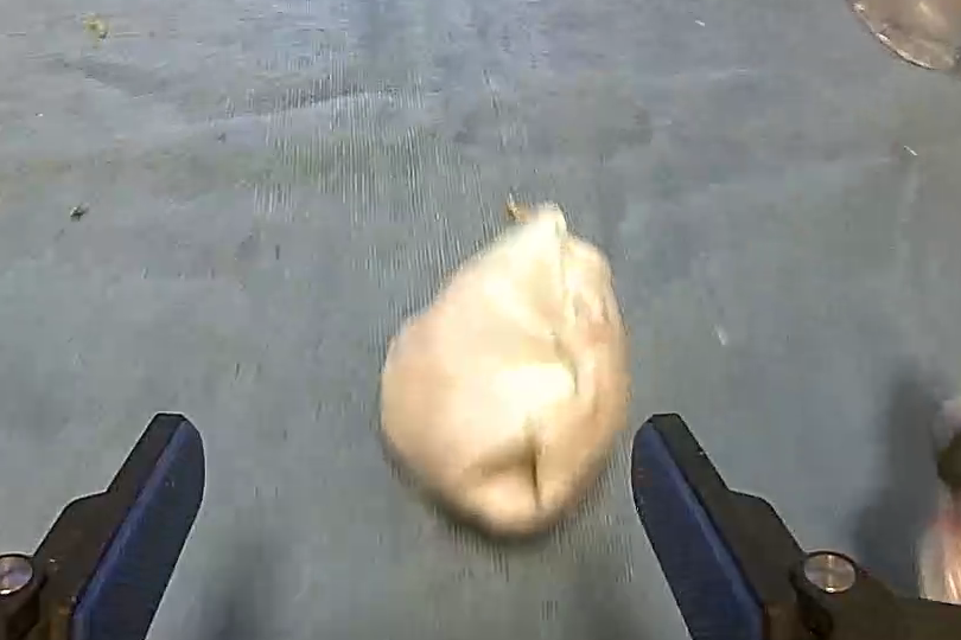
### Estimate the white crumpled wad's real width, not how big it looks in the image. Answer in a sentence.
That'd be about 0.061 meters.

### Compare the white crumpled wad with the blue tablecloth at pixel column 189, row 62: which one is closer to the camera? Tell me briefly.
Should be the white crumpled wad.

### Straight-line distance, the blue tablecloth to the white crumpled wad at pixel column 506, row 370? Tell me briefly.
Roughly 0.169 meters in a straight line.

